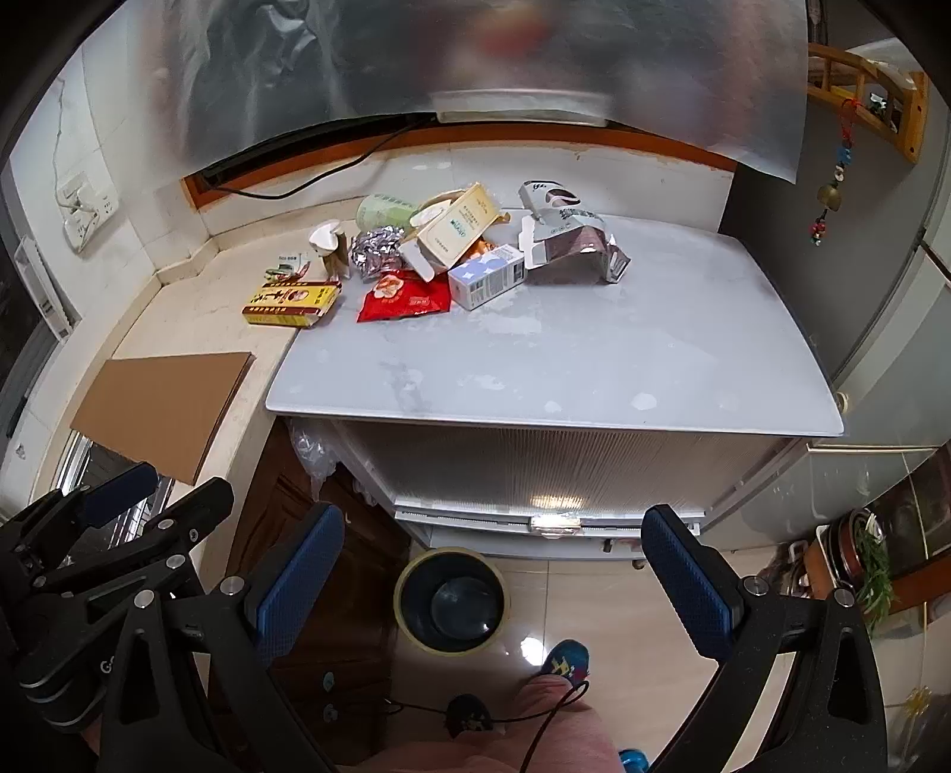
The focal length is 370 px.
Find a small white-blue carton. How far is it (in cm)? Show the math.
Position in the image: (487, 277)
Opposite edges: (476, 257), (498, 296)
Span in the image = sqrt((498 - 476)^2 + (296 - 257)^2) = 45 px
Real span ≈ 5.6 cm
Depth = focal length * real span / span in the image = 370 * 5.6 / 45 = 46.0 cm
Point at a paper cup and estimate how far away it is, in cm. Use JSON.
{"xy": [330, 247], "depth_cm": 42.6}
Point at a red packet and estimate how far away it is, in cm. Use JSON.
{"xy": [405, 296], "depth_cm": 44.1}
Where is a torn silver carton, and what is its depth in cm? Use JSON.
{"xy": [570, 238], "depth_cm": 40.4}
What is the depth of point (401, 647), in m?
0.895
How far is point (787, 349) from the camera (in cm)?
39.5
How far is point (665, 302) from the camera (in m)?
0.443
